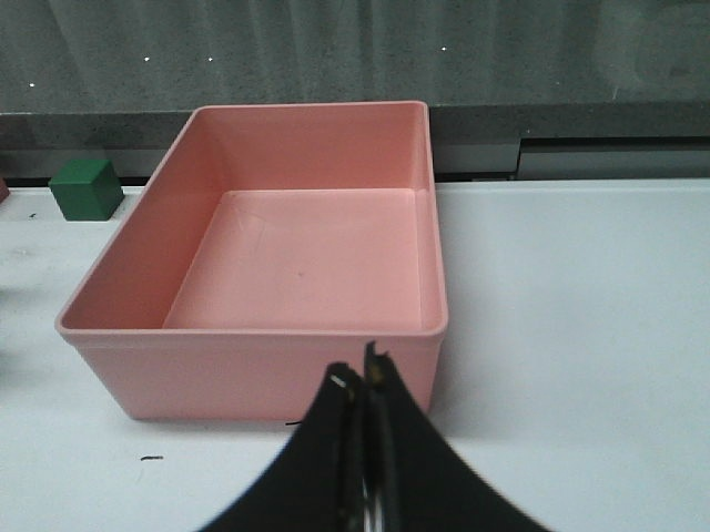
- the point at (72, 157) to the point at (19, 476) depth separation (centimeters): 26.6
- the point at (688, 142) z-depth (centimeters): 58.8
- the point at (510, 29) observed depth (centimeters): 73.2
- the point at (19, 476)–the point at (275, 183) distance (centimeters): 36.1
